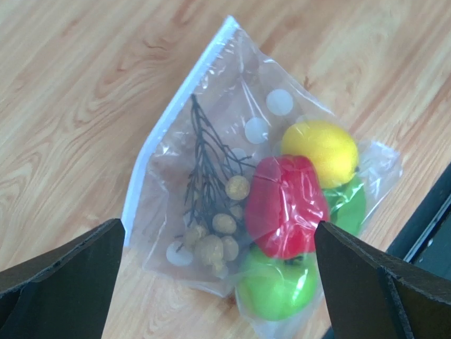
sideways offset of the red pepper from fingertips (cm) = right 5.8
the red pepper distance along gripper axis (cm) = 9.8
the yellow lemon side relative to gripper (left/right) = right
